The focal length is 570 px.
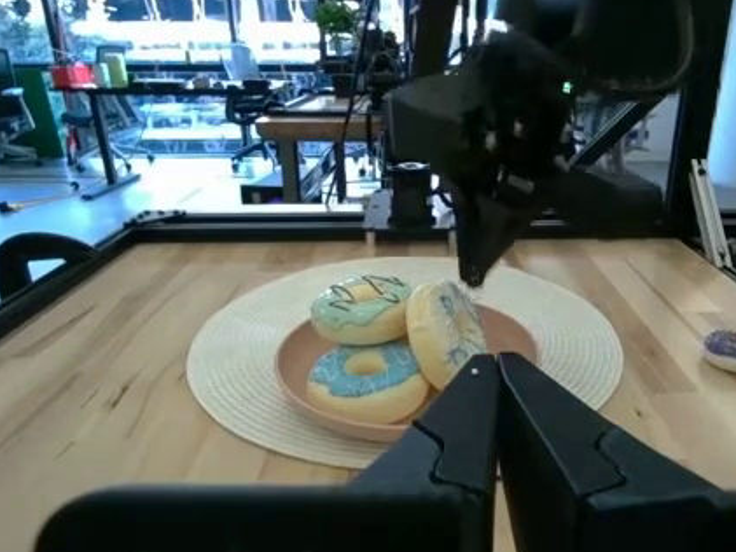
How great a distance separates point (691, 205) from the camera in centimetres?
70.6

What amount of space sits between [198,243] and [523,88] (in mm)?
585

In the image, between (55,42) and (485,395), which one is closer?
(485,395)

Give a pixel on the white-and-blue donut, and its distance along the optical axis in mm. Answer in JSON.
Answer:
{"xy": [453, 299], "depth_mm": 385}

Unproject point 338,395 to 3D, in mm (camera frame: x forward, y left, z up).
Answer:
(365, 18, -76)

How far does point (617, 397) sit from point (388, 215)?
1.493 feet

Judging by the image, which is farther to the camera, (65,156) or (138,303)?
(65,156)

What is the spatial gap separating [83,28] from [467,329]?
15.306 feet

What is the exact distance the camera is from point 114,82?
13.622 feet

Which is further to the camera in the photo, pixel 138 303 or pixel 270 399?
pixel 138 303

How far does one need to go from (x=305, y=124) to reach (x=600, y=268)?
144.2 cm

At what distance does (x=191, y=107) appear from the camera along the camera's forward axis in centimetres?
435.4

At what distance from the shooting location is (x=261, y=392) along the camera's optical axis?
1.414 ft

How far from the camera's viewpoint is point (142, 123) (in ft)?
14.528

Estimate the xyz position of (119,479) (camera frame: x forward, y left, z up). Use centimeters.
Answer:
(35.6, 14.5, -12.1)

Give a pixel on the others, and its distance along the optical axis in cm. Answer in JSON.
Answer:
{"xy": [448, 334], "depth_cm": 36.0}

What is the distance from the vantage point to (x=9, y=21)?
436.4cm

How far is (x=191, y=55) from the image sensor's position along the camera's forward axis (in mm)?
4142

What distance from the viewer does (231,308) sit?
0.575m
